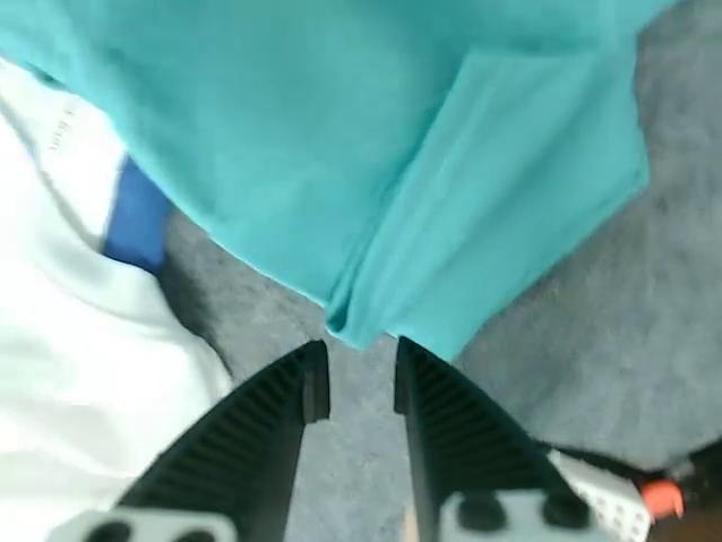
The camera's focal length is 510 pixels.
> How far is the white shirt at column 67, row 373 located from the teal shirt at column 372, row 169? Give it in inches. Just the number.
4.9
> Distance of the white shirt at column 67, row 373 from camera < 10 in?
Yes
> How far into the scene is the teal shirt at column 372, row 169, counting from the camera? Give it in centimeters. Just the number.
17.1
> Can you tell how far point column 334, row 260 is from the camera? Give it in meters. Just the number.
0.183
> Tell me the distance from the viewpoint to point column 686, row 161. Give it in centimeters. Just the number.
18.8
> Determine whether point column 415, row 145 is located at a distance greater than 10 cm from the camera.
Yes
